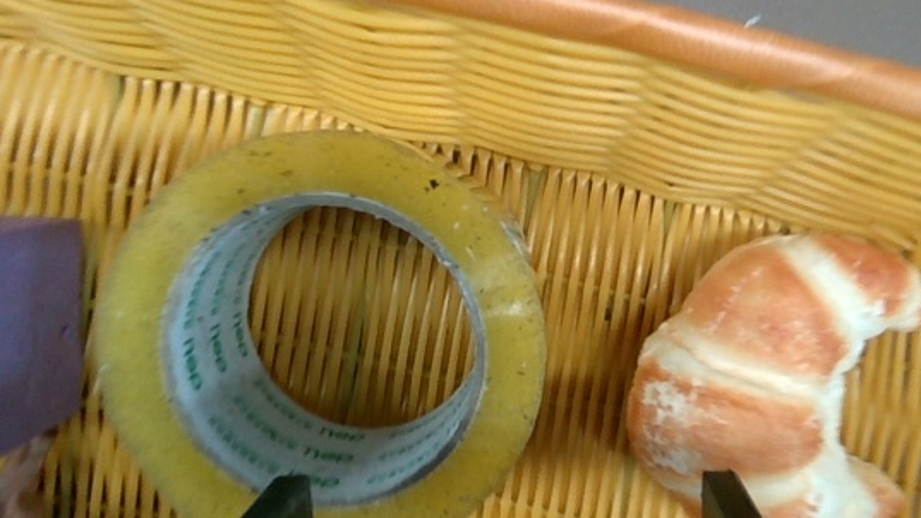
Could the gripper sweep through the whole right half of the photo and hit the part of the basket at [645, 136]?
yes
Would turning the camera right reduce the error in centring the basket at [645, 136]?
yes
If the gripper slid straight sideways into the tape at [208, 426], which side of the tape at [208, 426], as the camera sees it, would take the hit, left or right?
right
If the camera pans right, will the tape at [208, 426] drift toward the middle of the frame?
no
